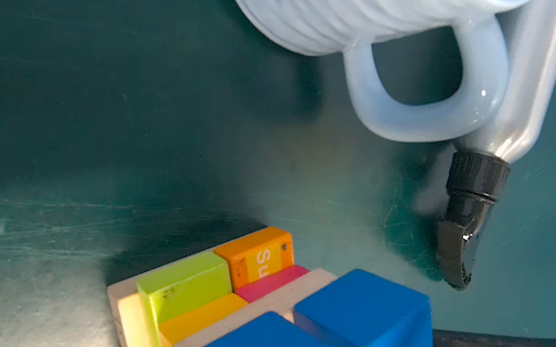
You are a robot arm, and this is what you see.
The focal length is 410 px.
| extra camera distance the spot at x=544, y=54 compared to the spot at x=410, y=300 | 10.4 centimetres |
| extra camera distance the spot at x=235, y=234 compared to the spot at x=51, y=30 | 5.0 centimetres |
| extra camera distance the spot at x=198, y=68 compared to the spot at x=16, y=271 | 2.9 centimetres |
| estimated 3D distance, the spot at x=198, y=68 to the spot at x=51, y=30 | 5.0 centimetres |
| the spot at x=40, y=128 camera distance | 13.2 centimetres |
